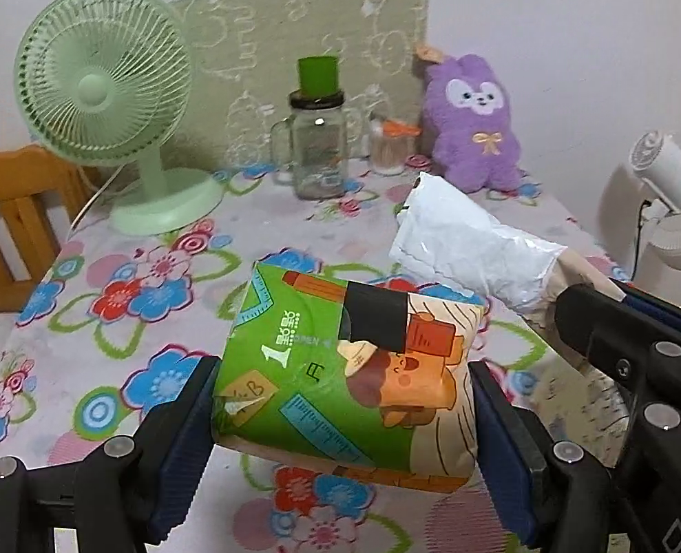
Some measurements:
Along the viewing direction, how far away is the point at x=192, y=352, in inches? 14.1 in.
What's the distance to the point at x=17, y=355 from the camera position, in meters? 0.341 m.
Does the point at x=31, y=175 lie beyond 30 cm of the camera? Yep.
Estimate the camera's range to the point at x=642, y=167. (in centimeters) 60.1 cm.
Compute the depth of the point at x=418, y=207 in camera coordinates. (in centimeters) 14.1 cm.
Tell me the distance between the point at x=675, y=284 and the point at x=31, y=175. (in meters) 1.627 m.
